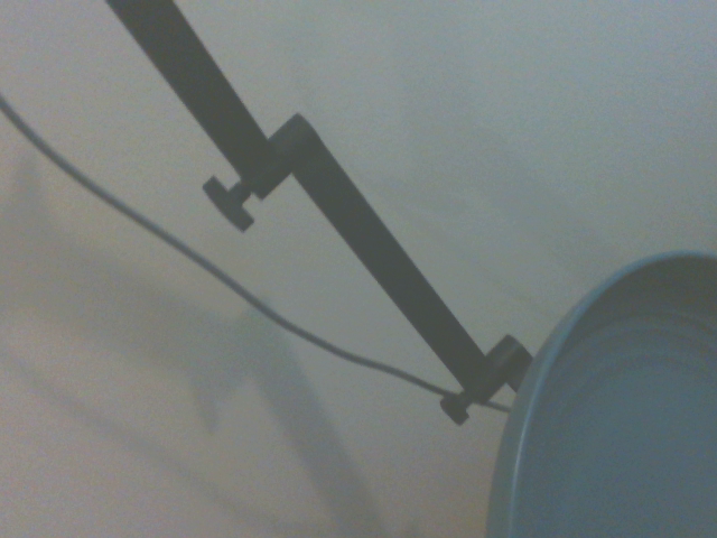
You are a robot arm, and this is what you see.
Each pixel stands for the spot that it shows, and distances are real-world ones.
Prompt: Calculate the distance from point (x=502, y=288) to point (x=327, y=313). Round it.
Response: 20 centimeters

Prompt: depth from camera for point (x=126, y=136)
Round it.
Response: 49 centimeters

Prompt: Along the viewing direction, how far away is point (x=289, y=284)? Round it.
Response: 60 centimeters

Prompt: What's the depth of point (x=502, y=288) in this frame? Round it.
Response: 71 centimeters

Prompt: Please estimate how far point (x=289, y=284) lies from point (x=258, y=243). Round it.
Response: 5 centimeters

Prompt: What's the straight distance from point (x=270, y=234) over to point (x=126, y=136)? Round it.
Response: 14 centimeters

